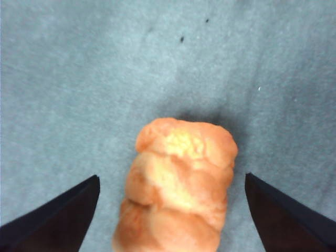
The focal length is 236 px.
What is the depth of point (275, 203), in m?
0.092
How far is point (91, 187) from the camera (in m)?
0.111
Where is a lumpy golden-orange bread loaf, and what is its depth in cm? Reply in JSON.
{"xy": [179, 186], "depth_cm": 11.3}
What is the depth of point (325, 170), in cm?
15.0
